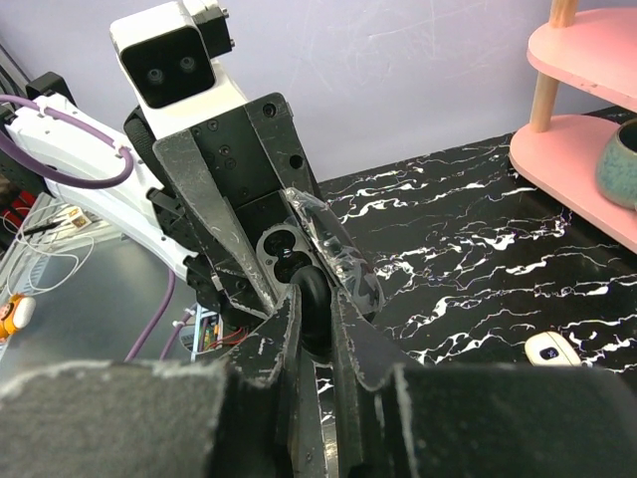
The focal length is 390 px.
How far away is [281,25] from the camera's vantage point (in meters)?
0.581

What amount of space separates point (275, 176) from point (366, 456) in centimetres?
18.0

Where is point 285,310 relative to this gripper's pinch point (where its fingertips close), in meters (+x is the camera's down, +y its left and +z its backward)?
(0.000, 0.009, 0.035)

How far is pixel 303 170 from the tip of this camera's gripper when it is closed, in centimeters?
8.1

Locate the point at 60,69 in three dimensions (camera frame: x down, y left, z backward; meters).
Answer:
(-0.270, 0.406, -0.597)

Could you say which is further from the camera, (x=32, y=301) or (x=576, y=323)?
(x=32, y=301)

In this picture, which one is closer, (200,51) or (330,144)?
(200,51)

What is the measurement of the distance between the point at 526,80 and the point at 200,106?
2.181 feet

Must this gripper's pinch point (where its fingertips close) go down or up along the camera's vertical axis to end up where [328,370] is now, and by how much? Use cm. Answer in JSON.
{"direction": "down", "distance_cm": 13.9}

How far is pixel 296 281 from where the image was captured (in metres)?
0.148

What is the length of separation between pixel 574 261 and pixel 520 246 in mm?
68

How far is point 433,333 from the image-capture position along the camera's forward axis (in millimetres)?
486

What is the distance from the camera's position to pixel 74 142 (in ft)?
1.231

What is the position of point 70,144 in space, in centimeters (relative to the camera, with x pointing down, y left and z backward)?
(-9.5, 24.4, -37.4)

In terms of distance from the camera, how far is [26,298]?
66.5 centimetres

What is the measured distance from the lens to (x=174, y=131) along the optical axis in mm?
217

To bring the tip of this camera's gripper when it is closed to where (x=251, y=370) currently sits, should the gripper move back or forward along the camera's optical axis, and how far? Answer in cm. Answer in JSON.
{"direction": "back", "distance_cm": 7.7}

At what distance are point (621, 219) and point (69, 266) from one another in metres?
0.903

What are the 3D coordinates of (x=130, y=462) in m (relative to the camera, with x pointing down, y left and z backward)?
(0.017, 0.015, -0.029)

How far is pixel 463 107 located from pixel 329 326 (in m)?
0.679

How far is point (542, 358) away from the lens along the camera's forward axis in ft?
1.358

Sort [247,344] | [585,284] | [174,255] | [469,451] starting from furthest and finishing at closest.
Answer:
1. [585,284]
2. [174,255]
3. [247,344]
4. [469,451]

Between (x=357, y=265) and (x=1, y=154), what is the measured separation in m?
0.442

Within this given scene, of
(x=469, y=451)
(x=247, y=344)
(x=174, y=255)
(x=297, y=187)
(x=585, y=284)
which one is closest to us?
(x=469, y=451)

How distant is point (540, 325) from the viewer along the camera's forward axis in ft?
1.514

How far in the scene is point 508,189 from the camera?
0.616 m

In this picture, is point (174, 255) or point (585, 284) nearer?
point (174, 255)
